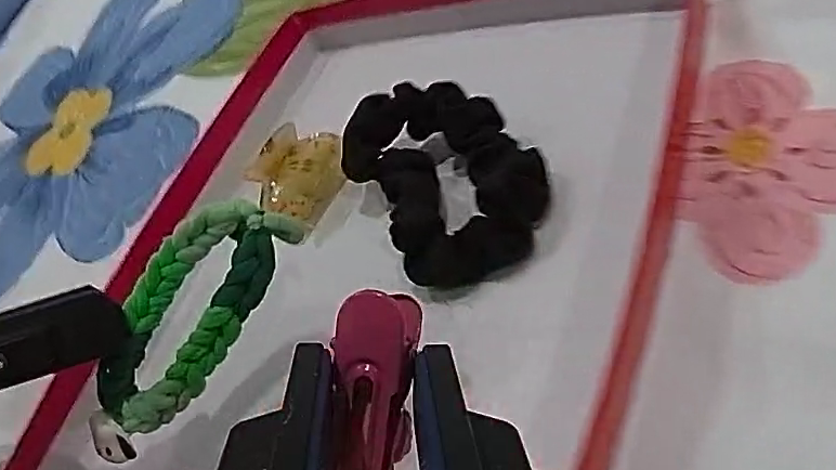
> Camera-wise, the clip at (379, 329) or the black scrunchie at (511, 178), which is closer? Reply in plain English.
Checking the clip at (379, 329) against the black scrunchie at (511, 178), the one with less depth is the clip.
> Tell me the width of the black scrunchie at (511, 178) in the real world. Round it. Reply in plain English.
A grasp on the black scrunchie at (511, 178) requires a jaw opening of about 5 centimeters.
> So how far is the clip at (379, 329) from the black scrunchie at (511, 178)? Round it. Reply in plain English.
The distance of the clip at (379, 329) from the black scrunchie at (511, 178) is about 10 centimeters.
